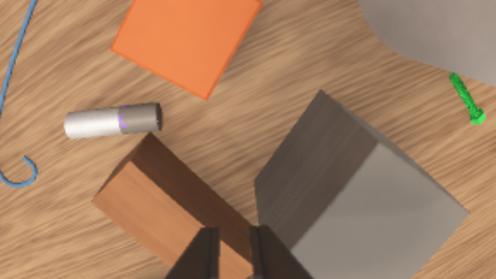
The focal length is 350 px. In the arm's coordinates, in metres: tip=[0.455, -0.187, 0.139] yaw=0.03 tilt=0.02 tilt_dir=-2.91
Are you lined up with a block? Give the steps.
Block: at (173, 209)
Where the gripper would land: (233, 144)
Gap right in the picture ≈ -0.027 m
Gap up in the picture ≈ -0.015 m
Picture right, in the arm's axes = (cos(yaw), sin(yaw)) = (cos(0.03), sin(0.03)) = (1.000, 0.030)
Picture up, in the arm's axes = (-sin(yaw), cos(yaw)) = (-0.030, 1.000)
Move = gap right * picture right + gap up * picture up = -0.027 * (1.000, 0.030) + (-0.015) * (-0.030, 1.000) = (-0.027, -0.016) m
Goal = tip + move = (0.455, -0.187) + (-0.027, -0.016) = (0.428, -0.203) m
Distance to move = sqrt((-0.027)^2 + (-0.016)^2) = 0.031 m
Lined up (within 0.02 m)? 0.031 >= 0.02, so no
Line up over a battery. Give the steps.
Battery: at (114, 121)
Where the gripper would land: (233, 144)
Gap right in the picture ≈ -0.057 m
Gap up in the picture ≈ 0.018 m
Picture right, in the arm's axes = (cos(yaw), sin(yaw)) = (cos(0.03), sin(0.03)) = (1.000, 0.030)
Picture up, in the arm's axes = (-sin(yaw), cos(yaw)) = (-0.030, 1.000)
Move = gap right * picture right + gap up * picture up = -0.057 * (1.000, 0.030) + 0.018 * (-0.030, 1.000) = (-0.058, 0.016) m
Goal = tip + move = (0.455, -0.187) + (-0.058, 0.016) = (0.397, -0.171) m
Distance to move = sqrt((-0.058)^2 + 0.016^2) = 0.060 m
Lined up to begin with (within 0.02 m)? 0.060 >= 0.02, so no
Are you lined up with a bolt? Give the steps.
Bolt: at (467, 100)
Where the gripper would land: (233, 144)
Gap right in the picture ≈ 0.133 m
Gap up in the picture ≈ 0.024 m
Picture right, in the arm's axes = (cos(yaw), sin(yaw)) = (cos(0.03), sin(0.03)) = (1.000, 0.030)
Picture up, in the arm's axes = (-sin(yaw), cos(yaw)) = (-0.030, 1.000)
Move = gap right * picture right + gap up * picture up = 0.133 * (1.000, 0.030) + 0.024 * (-0.030, 1.000) = (0.132, 0.028) m
Goal = tip + move = (0.455, -0.187) + (0.132, 0.028) = (0.587, -0.159) m
Distance to move = sqrt(0.132^2 + 0.028^2) = 0.135 m
Lined up (within 0.02 m)? 0.135 >= 0.02, so no
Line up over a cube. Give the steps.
Cube: at (185, 24)
Where the gripper would land: (233, 144)
Gap right in the picture ≈ -0.016 m
Gap up in the picture ≈ 0.062 m
Picture right, in the arm's axes = (cos(yaw), sin(yaw)) = (cos(0.03), sin(0.03)) = (1.000, 0.030)
Picture up, in the arm's axes = (-sin(yaw), cos(yaw)) = (-0.030, 1.000)
Move = gap right * picture right + gap up * picture up = -0.016 * (1.000, 0.030) + 0.062 * (-0.030, 1.000) = (-0.018, 0.062) m
Goal = tip + move = (0.455, -0.187) + (-0.018, 0.062) = (0.437, -0.125) m
Distance to move = sqrt((-0.018)^2 + 0.062^2) = 0.065 m
Lined up to begin with (within 0.02 m)? 0.065 >= 0.02, so no
